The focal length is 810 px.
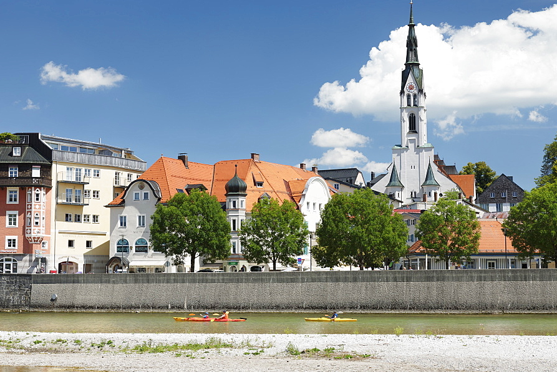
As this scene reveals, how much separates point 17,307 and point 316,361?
43.9 m

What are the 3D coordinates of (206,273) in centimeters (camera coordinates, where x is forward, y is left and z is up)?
(6616, 592, -720)

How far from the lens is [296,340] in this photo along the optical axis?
40856 mm

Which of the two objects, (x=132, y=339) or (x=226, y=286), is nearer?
(x=132, y=339)

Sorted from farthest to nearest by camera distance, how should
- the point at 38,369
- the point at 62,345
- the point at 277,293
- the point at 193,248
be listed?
the point at 193,248 > the point at 277,293 > the point at 62,345 > the point at 38,369

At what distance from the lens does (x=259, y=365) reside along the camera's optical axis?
34.1 metres

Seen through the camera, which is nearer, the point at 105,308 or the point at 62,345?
the point at 62,345

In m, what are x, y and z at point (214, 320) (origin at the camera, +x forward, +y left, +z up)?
(57.36, 4.51, -9.56)

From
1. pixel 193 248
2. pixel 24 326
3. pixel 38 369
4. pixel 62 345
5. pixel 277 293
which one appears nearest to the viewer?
pixel 38 369

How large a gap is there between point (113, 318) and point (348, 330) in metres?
21.5

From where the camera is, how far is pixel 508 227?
7234 centimetres

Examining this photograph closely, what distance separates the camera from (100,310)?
68533 mm

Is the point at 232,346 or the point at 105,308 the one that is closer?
the point at 232,346

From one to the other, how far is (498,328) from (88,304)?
3636cm

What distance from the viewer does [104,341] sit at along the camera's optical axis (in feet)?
136

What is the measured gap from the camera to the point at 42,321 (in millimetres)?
58062

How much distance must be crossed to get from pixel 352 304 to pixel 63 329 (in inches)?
869

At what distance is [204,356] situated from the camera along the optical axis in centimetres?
3674

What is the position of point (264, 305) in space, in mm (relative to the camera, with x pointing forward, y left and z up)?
(64287, 1140, -9528)

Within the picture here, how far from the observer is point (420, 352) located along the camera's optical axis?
118 ft

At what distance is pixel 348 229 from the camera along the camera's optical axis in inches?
2939

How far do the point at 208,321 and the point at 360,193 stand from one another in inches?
1007

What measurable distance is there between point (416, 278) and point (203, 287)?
17.6 meters
